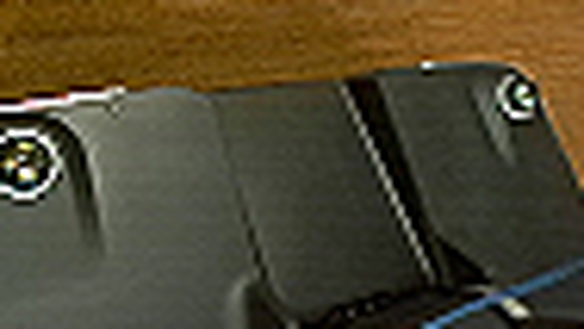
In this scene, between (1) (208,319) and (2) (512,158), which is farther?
(2) (512,158)

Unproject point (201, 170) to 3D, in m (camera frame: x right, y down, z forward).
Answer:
(-0.080, 0.006, 0.496)

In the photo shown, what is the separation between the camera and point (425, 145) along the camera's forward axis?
603 mm

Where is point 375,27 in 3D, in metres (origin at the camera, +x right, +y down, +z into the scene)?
(0.116, -0.190, 0.794)

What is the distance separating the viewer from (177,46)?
2.296 ft

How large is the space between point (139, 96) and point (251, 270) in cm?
18.4

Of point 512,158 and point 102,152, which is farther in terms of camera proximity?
point 512,158

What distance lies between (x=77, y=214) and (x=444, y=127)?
391 mm

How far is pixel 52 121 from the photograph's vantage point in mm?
460

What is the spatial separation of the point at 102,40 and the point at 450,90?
42.3cm

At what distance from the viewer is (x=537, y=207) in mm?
639

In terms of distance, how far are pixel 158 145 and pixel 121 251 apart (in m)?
0.10

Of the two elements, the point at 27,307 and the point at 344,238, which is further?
the point at 344,238

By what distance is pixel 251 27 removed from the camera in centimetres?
73.5

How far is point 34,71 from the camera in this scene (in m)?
0.61

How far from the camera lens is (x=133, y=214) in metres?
0.46

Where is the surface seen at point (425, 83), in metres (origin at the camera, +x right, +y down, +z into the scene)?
(0.148, -0.090, 0.639)

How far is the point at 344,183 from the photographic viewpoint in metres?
0.59

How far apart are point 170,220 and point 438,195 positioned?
276mm

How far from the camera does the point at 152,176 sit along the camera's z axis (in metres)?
0.48

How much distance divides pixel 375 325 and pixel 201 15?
1.594ft
